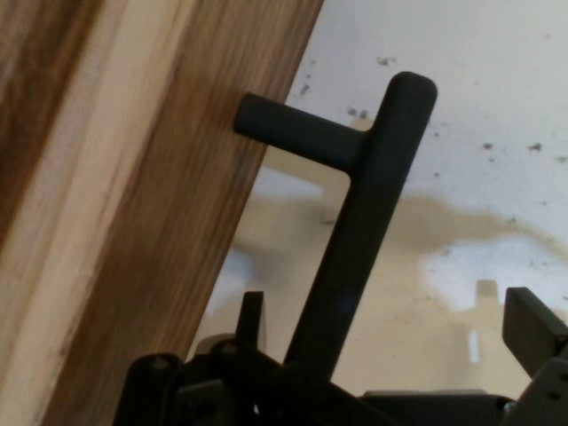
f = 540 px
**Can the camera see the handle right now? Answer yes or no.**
yes

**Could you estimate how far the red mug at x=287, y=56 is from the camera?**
I can't see the red mug here.

